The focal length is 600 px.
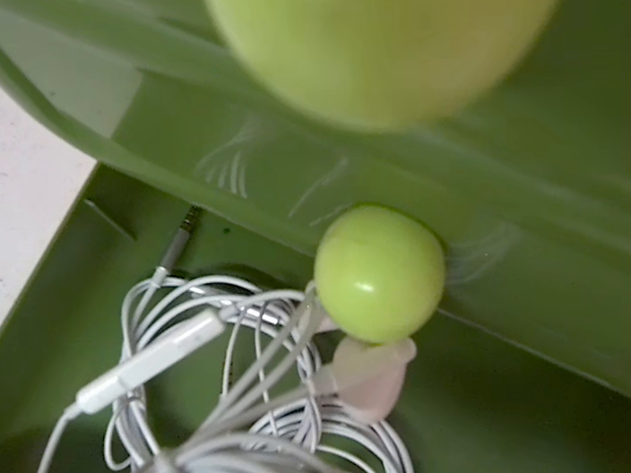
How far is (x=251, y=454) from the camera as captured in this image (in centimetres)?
9.8

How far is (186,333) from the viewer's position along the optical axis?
0.658 ft

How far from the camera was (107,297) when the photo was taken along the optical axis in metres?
0.22

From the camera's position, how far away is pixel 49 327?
20.1cm

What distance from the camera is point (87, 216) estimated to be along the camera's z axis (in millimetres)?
200

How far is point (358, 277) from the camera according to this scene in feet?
0.34

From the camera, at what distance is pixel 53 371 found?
0.21 meters

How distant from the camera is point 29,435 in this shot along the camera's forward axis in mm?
207

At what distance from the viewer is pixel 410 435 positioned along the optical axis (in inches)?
8.01
